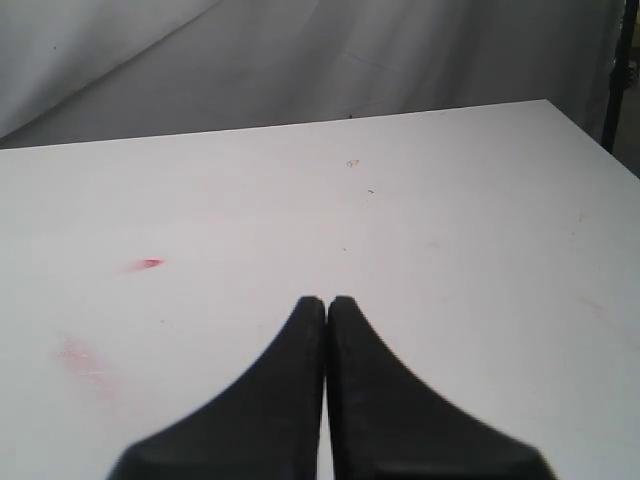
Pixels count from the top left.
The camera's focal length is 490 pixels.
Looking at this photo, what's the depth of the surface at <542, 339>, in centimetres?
33.0 cm
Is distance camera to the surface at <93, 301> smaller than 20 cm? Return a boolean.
false
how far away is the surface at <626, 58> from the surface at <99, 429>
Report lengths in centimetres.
91.0 cm
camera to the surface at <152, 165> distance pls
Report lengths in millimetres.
592 mm
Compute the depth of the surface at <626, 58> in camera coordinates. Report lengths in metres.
0.817 m
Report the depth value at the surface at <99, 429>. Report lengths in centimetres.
29.8 cm
